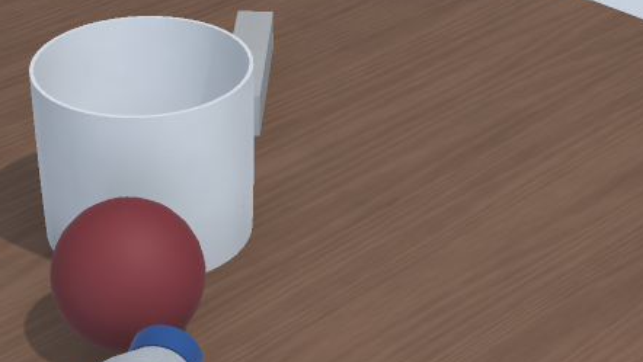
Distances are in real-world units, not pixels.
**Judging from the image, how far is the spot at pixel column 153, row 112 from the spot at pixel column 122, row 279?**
17cm

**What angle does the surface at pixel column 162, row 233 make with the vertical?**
55°

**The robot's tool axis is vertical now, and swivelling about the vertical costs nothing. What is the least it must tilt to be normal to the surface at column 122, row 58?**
90°

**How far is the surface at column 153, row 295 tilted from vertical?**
16°

